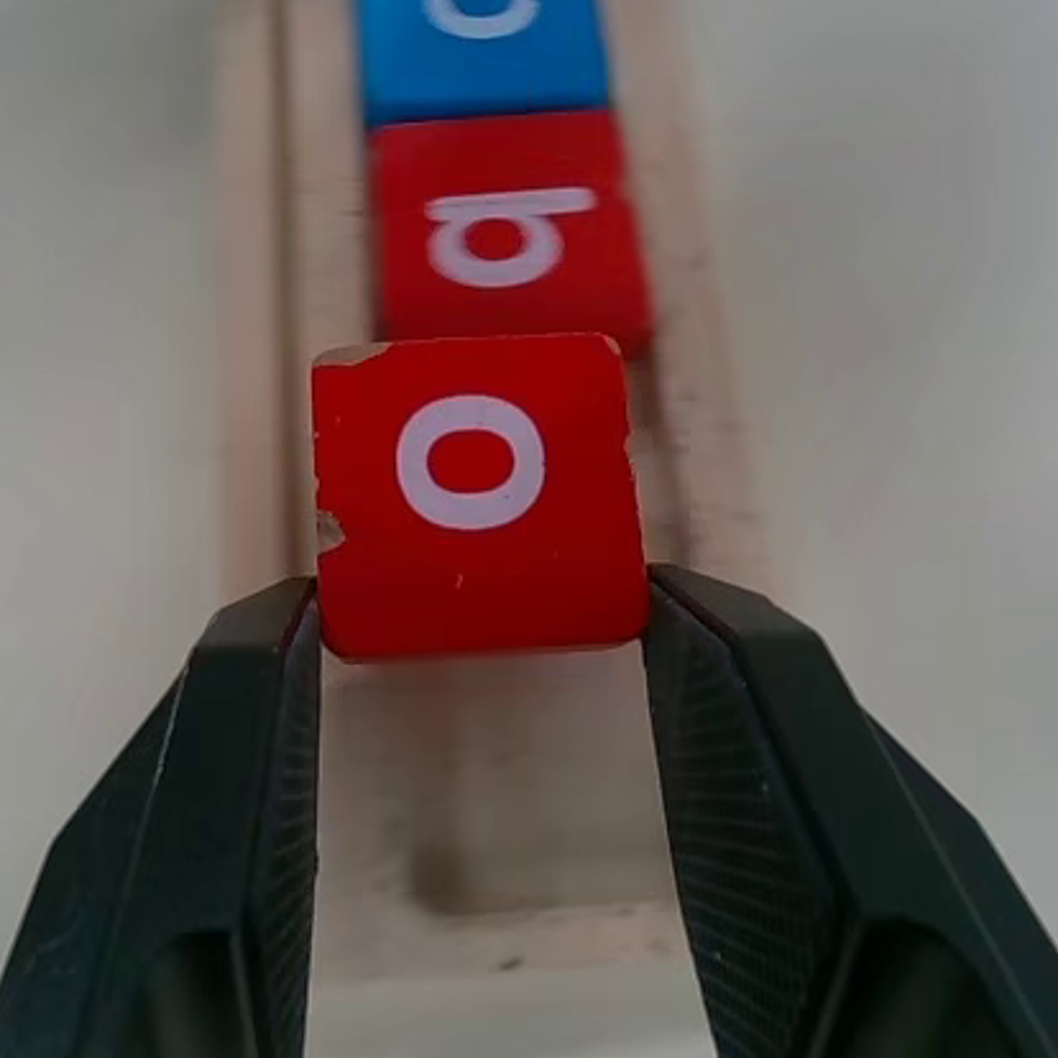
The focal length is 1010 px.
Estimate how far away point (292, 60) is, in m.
0.14
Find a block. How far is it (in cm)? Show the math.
Position in the image: (476, 499)
Edge pixels: (317, 505), (633, 486)
Apparent size = sqrt((633 - 317)^2 + (505 - 486)^2) = 317 px
Actual size: about 3.0 cm
Depth = focal length * actual size / apparent size = 1010 * 3.0 / 317 = 9.6 cm
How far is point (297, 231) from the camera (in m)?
0.13
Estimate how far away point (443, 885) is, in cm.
10.1
